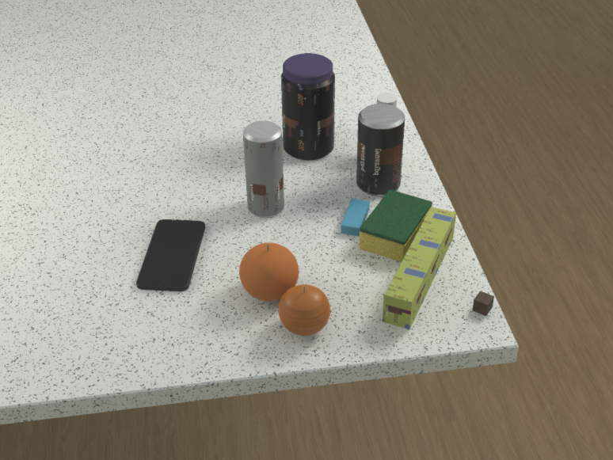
The can at (379, 149) sits 1.25 metres from the camera.
The distance separating the can at (379, 149) and the box at (418, 268) is roughly 0.22 metres.
In the depth comparison of the cube at (483, 303) and the spot at (177, 115), the closer one is the cube at (483, 303).
Taking the box at (418, 268) as the reference, the spot at (81, 6) is farther away by 0.73 metres.
Seen from the camera, of the spot at (315, 458) and the spot at (329, 156) the further one is the spot at (315, 458).
The distance from the camera to the spot at (281, 203) is 1.26 metres.
The spot at (417, 242) is at a depth of 1.14 metres.
